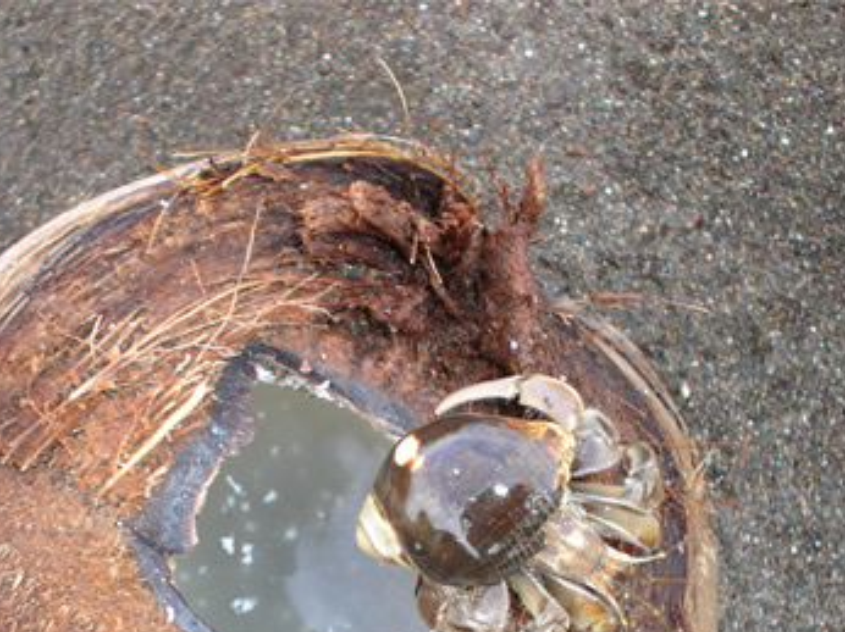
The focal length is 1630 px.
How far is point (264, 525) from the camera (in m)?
0.474
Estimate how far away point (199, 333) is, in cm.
35.3
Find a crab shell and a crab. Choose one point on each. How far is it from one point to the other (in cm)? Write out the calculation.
Crab shell: at (467, 496), depth ≈ 31.6 cm
Crab: at (514, 523), depth ≈ 32.0 cm
Gap across the image ≈ 1.1 cm
Depth gap = 32.0 - 31.6 = 0.4 cm
Total distance = √(gap across the image² + depth gap²) = √(1.1² + 0.4²) = 1.2 cm
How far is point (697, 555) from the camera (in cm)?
37.3
